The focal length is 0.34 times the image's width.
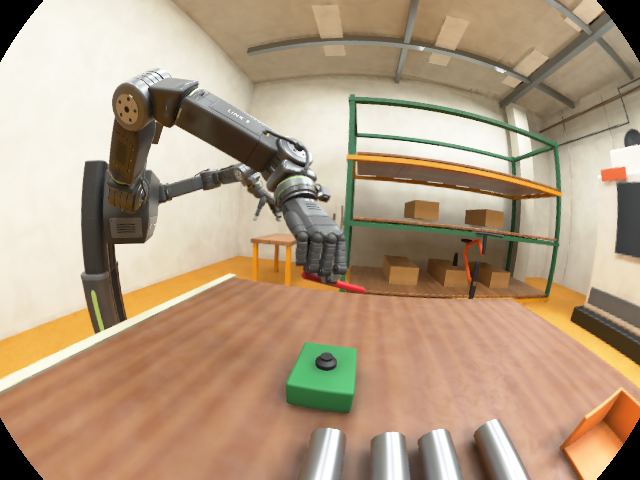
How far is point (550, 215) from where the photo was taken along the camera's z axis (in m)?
3.543

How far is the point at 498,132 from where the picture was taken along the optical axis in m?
3.682

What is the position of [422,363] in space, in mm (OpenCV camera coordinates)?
(171, 206, 301)

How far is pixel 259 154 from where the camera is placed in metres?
0.301

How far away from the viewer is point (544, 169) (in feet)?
11.385

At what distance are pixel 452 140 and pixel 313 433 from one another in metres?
5.405

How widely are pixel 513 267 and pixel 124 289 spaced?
6978 millimetres

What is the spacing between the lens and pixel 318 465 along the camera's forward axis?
11.2 cm

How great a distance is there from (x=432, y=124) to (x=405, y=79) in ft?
4.278

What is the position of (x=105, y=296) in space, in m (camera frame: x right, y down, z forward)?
(-0.715, 0.188, 0.469)

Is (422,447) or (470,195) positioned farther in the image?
(470,195)

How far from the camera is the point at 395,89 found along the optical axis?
4056mm

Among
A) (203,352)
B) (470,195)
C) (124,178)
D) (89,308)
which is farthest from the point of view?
(470,195)

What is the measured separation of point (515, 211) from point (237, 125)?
545.5cm

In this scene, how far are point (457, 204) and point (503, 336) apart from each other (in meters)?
4.684

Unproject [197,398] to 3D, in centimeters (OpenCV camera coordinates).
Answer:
(-15.4, 19.9, 19.6)

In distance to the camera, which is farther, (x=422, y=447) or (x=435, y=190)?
(x=435, y=190)

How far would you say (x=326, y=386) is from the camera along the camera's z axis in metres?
0.213

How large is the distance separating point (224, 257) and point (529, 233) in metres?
6.889

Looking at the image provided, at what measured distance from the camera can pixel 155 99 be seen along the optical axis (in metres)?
0.218

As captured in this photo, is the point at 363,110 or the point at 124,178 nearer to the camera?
the point at 124,178

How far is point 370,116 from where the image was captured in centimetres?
424.7

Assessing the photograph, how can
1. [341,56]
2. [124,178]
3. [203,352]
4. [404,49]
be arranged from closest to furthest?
1. [203,352]
2. [124,178]
3. [404,49]
4. [341,56]
